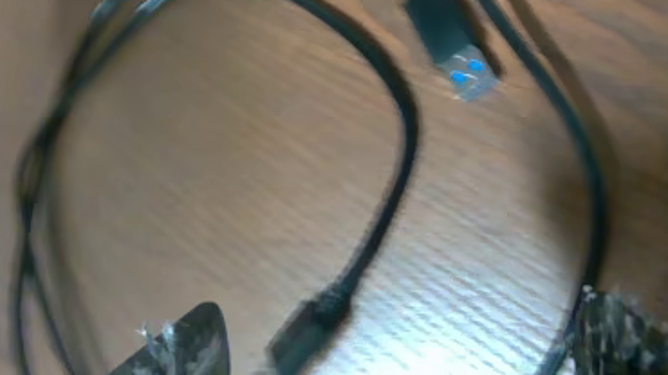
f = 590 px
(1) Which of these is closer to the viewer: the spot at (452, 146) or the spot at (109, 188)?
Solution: The spot at (452, 146), by the look of it.
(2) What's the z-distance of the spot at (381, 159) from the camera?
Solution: About 0.186 m.
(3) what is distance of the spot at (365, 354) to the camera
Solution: Looks like 0.182 m.
